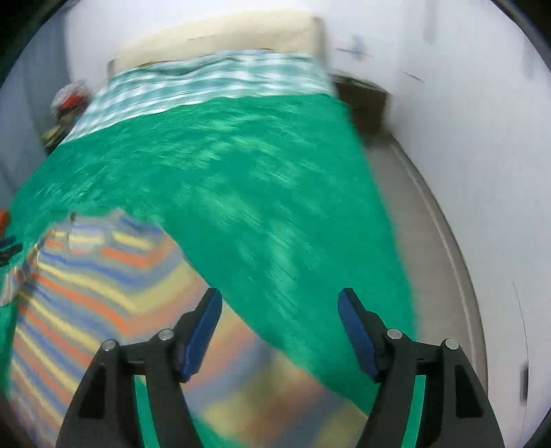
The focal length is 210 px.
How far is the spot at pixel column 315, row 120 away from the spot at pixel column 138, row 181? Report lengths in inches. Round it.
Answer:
Close to 17 inches.
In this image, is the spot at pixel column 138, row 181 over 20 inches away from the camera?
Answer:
no
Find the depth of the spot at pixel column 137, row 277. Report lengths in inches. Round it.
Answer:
I'd say 8 inches.
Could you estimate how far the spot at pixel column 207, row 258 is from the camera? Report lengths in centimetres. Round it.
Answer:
The camera is 22 centimetres from the spot at pixel column 207, row 258.
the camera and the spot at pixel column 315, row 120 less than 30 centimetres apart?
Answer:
no
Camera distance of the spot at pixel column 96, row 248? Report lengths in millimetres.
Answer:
238 millimetres.
